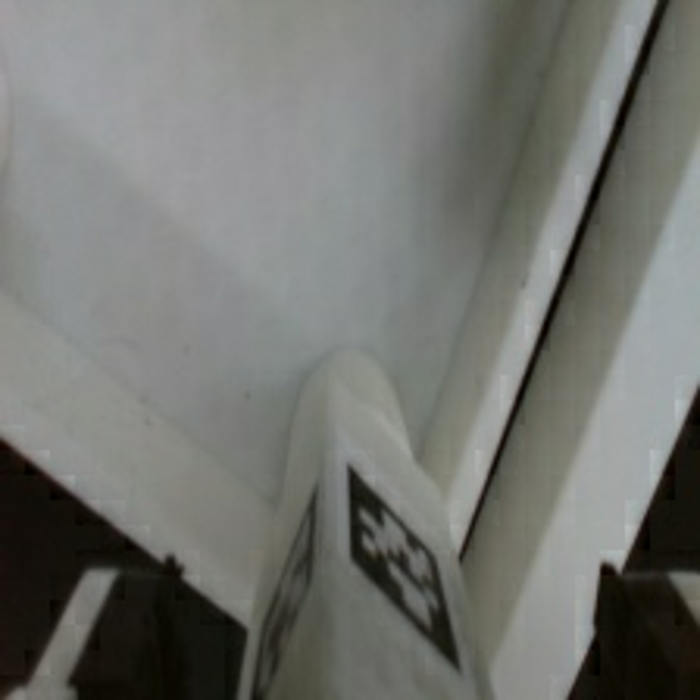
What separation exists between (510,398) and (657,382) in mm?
33

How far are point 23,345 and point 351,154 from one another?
0.285 feet

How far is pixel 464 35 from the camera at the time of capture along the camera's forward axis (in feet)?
0.416

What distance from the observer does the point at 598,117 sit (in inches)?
4.15

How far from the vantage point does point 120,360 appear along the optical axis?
0.134 metres

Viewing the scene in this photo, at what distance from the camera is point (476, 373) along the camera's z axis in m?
0.122

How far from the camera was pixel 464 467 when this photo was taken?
11.7cm

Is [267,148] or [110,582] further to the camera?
[267,148]

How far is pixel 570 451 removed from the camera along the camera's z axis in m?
0.117

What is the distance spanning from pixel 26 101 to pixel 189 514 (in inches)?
2.78

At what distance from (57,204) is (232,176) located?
4.5cm

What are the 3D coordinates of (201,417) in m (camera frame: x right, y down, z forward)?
(-0.042, 0.011, 0.137)

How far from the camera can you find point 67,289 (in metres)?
0.130

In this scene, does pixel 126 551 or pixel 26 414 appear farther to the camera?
pixel 126 551

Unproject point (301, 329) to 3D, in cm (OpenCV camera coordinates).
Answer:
(-1.5, -0.2, 13.5)

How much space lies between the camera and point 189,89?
0.124 m

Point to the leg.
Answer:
(370, 532)
